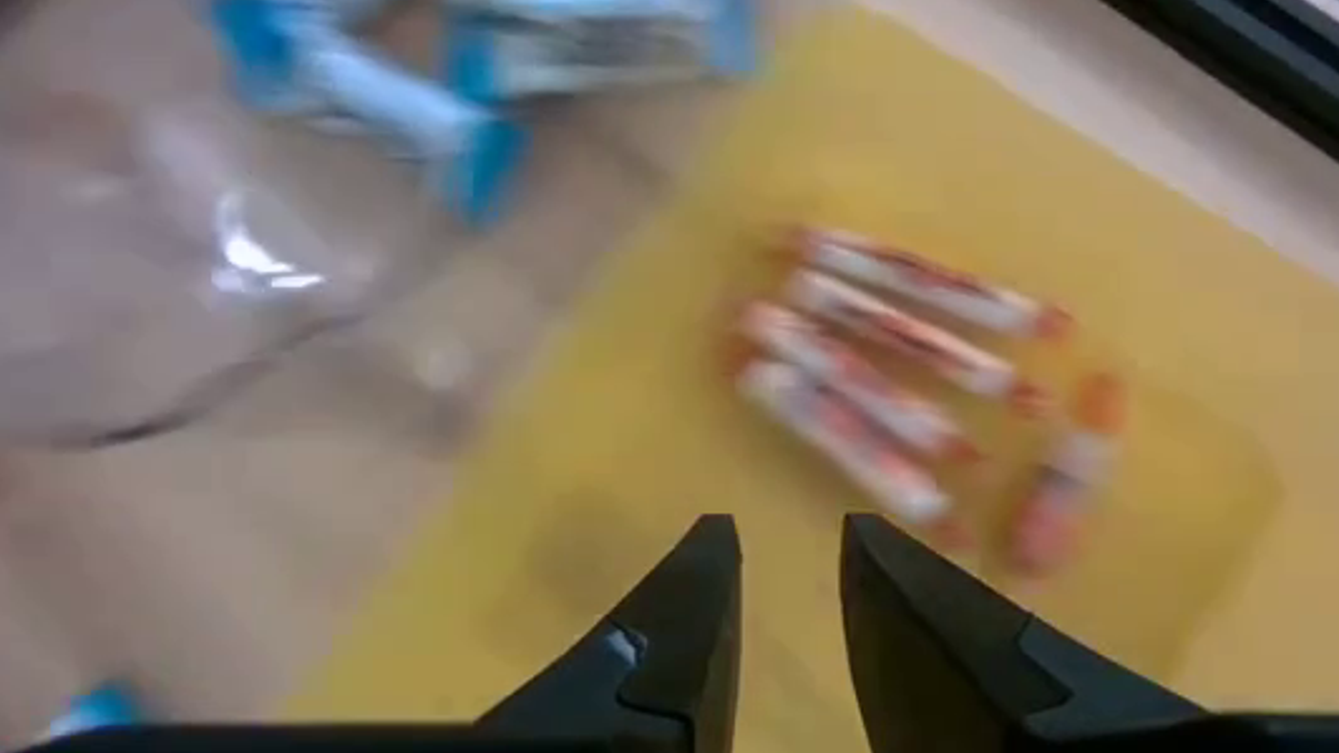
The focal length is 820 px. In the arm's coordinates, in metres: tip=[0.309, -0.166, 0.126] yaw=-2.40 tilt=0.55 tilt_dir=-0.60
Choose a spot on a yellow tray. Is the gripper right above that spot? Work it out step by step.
Yellow tray: at (1320, 497)
Where the gripper would land: (830, 564)
Offset right in the picture ≈ 0.133 m
Offset up in the picture ≈ 0.018 m
Picture right, in the arm's axes = (cos(yaw), sin(yaw)) = (cos(-2.40), sin(-2.40)) = (-0.737, -0.675)
Picture up, in the arm's axes = (-sin(yaw), cos(yaw)) = (0.675, -0.737)
Move = offset right · picture right + offset up · picture up = 0.133 · (-0.737, -0.675) + 0.018 · (0.675, -0.737) = (-0.086, -0.103) m
Target = tip + move = (0.309, -0.166) + (-0.086, -0.103) = (0.223, -0.269) m
Length of the move = √((-0.086)² + (-0.103)²) = 0.134 m
Lined up (within 0.02 m)? 0.134 ≥ 0.02, so no
